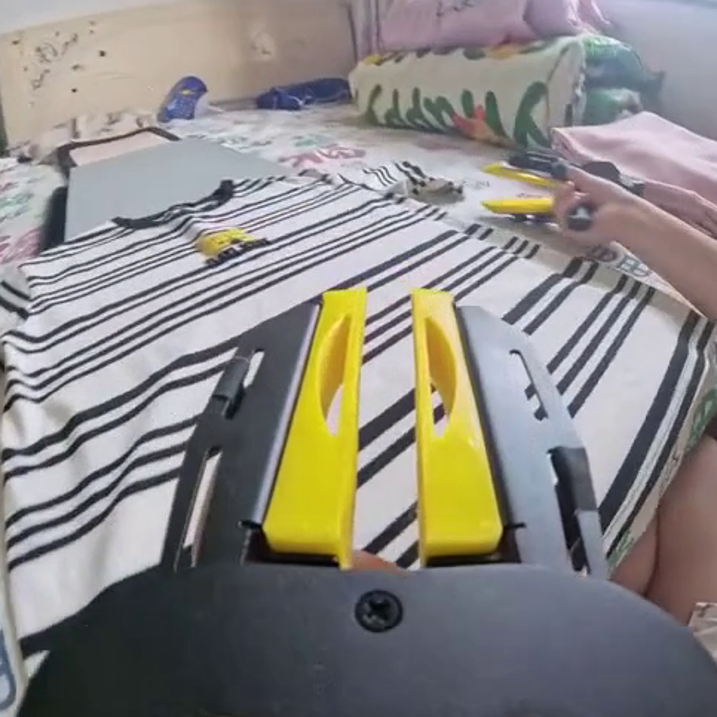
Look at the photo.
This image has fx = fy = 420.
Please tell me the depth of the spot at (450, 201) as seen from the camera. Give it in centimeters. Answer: 66.8 cm.
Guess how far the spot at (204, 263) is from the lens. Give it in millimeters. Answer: 495 mm.
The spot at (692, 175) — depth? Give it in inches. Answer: 20.7 in.
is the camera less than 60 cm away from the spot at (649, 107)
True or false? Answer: False.
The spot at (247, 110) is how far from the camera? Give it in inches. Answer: 74.0 in.
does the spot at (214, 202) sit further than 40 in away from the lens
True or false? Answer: False.
